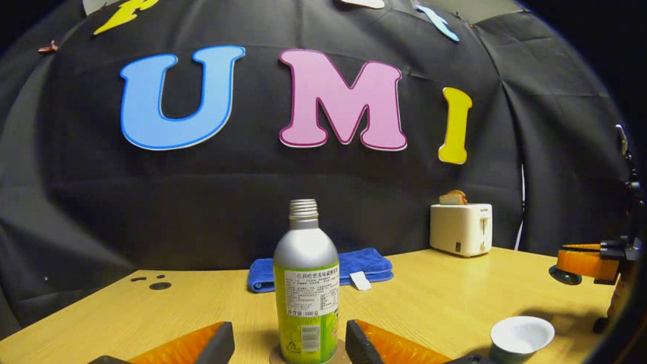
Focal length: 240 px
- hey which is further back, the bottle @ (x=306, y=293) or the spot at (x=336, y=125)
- the spot at (x=336, y=125)
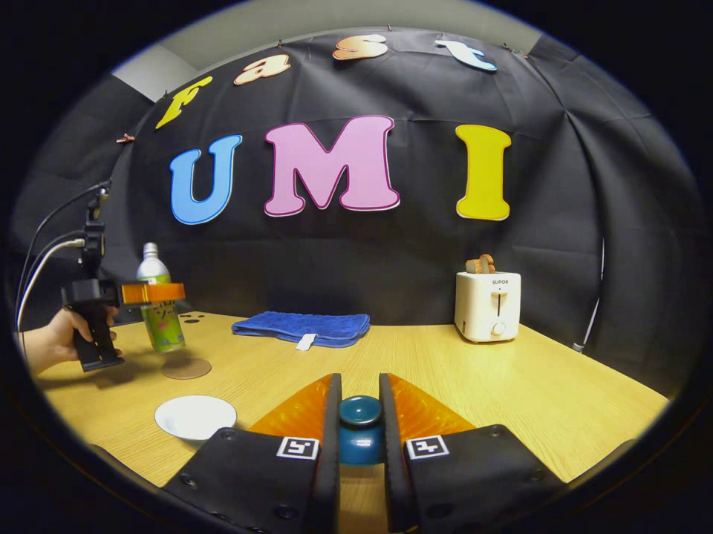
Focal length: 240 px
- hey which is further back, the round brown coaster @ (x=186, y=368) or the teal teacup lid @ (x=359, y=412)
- the round brown coaster
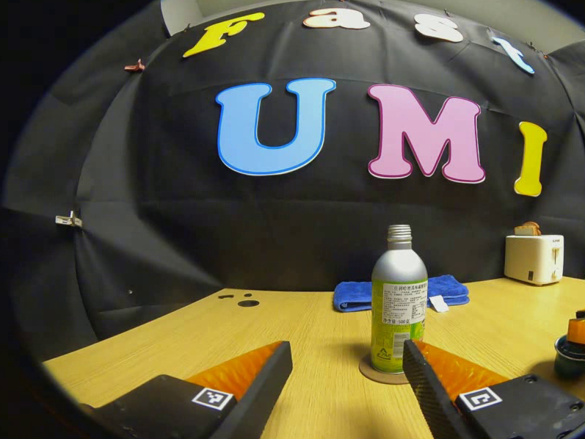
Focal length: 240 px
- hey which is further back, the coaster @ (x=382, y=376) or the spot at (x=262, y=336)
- the spot at (x=262, y=336)
